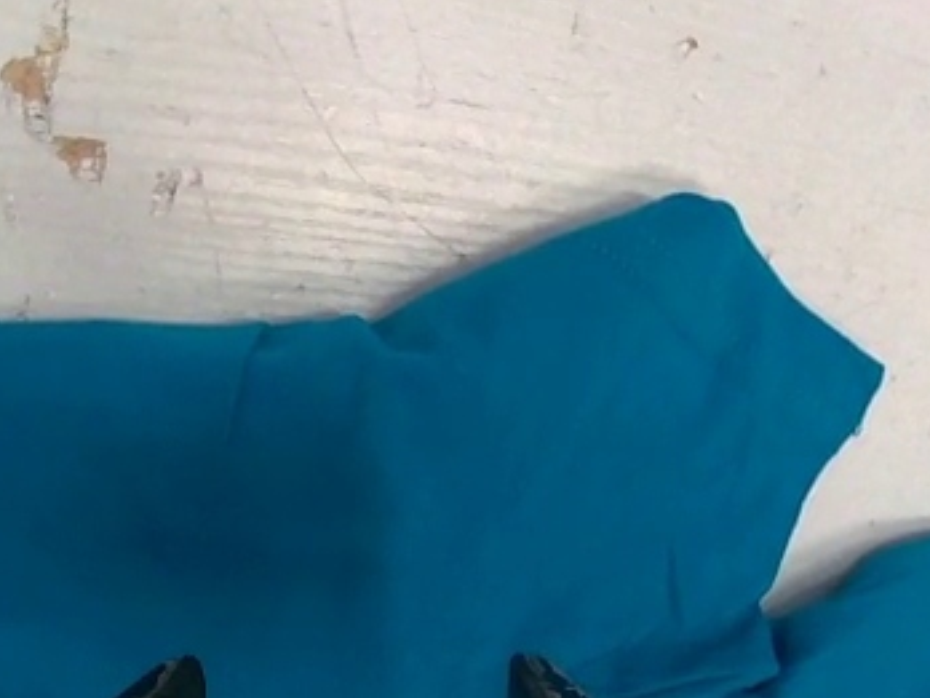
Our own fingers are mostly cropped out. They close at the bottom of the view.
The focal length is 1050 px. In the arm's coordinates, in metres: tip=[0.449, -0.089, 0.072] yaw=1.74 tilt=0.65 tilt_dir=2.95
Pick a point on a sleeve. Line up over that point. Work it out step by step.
Sleeve: pixel (346, 493)
Going straight down, the gripper lands at: (295, 559)
Offset right in the image ≈ 0.010 m
Offset up in the image ≈ 0.012 m
Image right, in the arm's axes = (cos(yaw), sin(yaw)) = (cos(1.74), sin(1.74)) = (-0.168, 0.986)
Image up, in the arm's axes = (-sin(yaw), cos(yaw)) = (-0.986, -0.168)
Move = offset right × image right + offset up × image up = 0.010 × (-0.168, 0.986) + 0.012 × (-0.986, -0.168) = (-0.014, 0.008) m
Goal = tip + move = (0.449, -0.089) + (-0.014, 0.008) = (0.435, -0.081) m
Length of the move = √((-0.014)² + 0.008²) = 0.016 m
Already lined up (within 0.02 m)? 0.016 < 0.02, so yes
